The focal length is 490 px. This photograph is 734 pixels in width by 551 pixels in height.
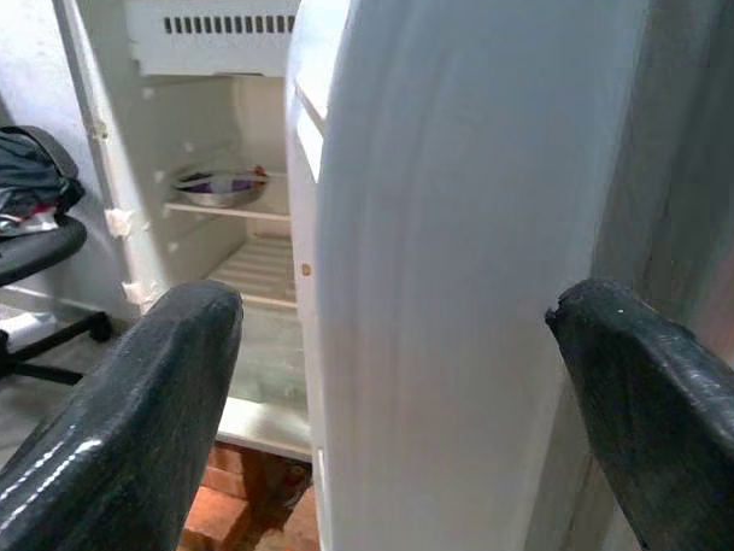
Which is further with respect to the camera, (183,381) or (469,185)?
(469,185)

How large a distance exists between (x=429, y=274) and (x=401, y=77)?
0.147ft

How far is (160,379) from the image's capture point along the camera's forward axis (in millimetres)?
64

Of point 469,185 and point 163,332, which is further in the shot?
point 469,185

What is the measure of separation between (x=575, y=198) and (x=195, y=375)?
8.3 cm

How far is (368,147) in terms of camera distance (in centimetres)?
10.8

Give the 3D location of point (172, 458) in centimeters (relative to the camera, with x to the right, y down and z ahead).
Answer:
(-2.7, 2.6, 6.7)

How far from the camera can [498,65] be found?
97mm

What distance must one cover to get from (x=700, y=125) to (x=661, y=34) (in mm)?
22

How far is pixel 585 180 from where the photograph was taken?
10.3 centimetres

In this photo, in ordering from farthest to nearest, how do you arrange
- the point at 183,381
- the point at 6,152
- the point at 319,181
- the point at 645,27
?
the point at 6,152, the point at 319,181, the point at 645,27, the point at 183,381

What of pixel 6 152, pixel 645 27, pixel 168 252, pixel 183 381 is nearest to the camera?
pixel 183 381

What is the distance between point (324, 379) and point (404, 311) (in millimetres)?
37

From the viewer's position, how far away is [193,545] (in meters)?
0.903

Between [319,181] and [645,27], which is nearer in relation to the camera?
[645,27]

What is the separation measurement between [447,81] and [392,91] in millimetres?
12

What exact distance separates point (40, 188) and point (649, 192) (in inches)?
51.10

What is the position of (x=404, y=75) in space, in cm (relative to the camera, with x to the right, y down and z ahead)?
(0.8, -4.1, 10.0)

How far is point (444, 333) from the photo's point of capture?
123 mm

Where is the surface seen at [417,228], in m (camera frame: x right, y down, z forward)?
(0.012, -0.011, 0.113)

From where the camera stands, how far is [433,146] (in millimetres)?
105

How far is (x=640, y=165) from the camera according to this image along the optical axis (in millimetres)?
106

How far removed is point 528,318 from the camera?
114 millimetres
